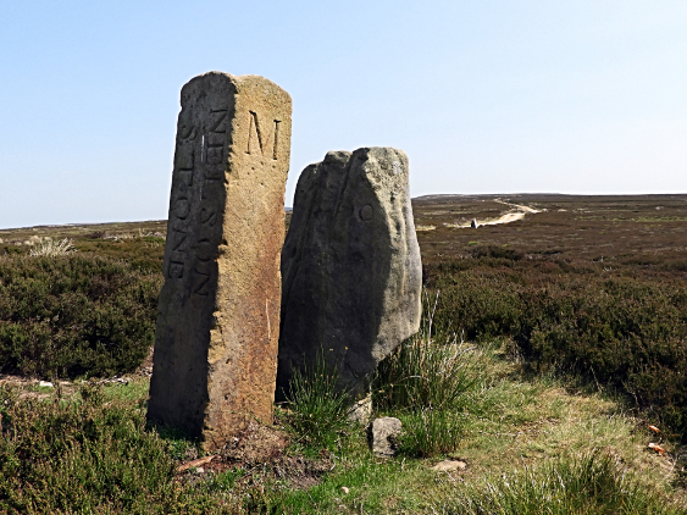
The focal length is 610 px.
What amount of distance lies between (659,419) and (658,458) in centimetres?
80

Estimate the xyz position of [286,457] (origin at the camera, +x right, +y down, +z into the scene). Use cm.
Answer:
(-43, 149, 459)

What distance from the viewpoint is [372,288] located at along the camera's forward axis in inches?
217

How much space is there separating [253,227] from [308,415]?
5.25 feet

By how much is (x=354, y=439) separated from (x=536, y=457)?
59.6 inches

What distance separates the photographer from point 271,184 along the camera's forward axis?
4829mm

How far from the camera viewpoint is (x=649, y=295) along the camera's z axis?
32.2 feet

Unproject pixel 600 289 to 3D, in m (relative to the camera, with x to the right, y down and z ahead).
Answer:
(4.49, 0.56, 10.52)

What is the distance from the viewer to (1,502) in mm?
3195

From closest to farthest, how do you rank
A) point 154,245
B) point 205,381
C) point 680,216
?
point 205,381 < point 154,245 < point 680,216

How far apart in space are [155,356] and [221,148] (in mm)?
1809

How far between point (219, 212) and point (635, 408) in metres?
4.71

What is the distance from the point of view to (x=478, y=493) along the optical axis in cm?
372

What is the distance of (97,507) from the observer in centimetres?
315

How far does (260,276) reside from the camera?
4827 mm

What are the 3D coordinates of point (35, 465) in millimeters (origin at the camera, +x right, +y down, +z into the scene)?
(-1730, 1172, 3499)

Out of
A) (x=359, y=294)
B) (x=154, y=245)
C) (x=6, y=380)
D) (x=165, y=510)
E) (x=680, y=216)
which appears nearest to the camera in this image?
(x=165, y=510)

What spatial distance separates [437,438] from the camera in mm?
5048

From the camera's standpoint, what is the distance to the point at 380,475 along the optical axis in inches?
179

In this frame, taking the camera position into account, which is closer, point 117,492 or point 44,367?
point 117,492

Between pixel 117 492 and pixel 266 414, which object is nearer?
pixel 117 492

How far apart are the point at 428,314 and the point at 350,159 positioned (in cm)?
300

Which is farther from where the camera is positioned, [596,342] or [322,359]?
[596,342]
